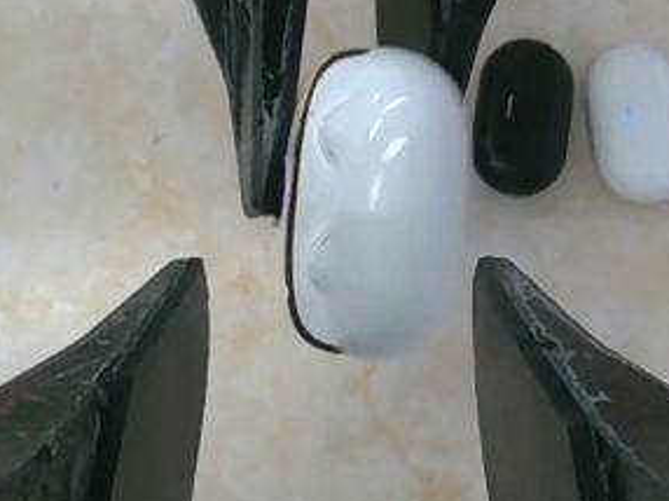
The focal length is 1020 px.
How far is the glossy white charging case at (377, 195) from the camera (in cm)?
17.5
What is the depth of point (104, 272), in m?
0.41
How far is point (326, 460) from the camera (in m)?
0.40
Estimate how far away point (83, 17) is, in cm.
43.9
